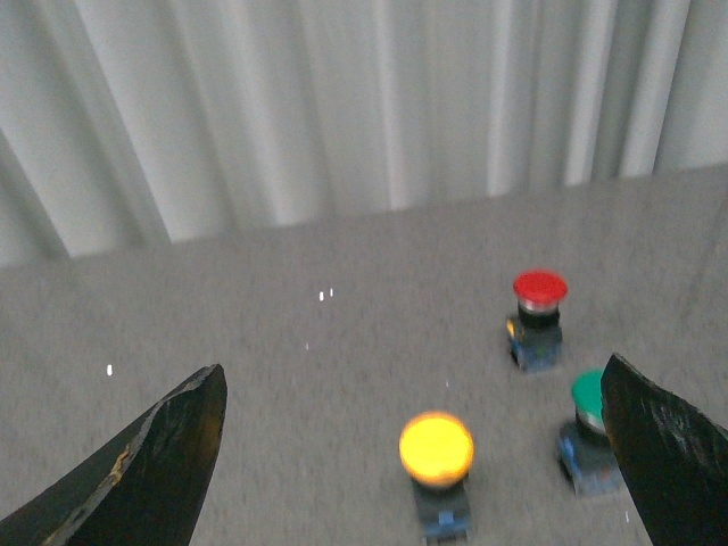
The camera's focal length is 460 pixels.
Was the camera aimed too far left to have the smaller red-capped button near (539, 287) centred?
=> yes
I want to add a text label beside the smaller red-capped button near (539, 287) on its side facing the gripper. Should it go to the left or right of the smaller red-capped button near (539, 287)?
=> left
